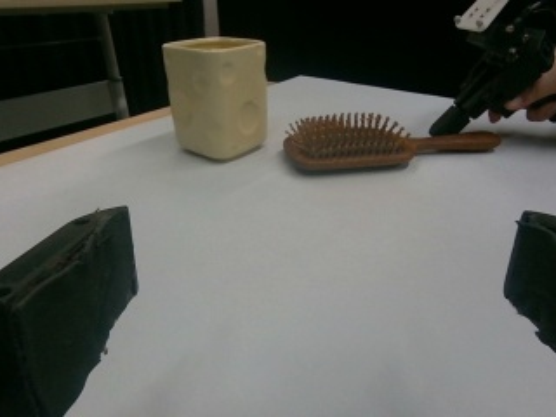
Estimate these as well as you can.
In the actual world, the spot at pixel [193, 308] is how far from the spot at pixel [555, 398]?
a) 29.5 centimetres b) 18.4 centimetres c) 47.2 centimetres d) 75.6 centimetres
b) 18.4 centimetres
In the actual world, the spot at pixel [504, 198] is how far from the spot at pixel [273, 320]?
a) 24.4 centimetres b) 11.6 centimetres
a) 24.4 centimetres
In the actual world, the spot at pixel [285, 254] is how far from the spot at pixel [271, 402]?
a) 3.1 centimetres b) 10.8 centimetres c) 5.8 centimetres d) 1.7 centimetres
b) 10.8 centimetres
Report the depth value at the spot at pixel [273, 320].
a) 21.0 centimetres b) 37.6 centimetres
a) 21.0 centimetres
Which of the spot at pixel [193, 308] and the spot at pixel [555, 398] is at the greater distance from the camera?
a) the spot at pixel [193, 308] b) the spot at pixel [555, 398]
a) the spot at pixel [193, 308]
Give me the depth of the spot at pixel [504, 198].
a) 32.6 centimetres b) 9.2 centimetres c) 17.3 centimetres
a) 32.6 centimetres
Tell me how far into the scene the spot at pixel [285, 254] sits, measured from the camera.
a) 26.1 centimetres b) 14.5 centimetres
a) 26.1 centimetres
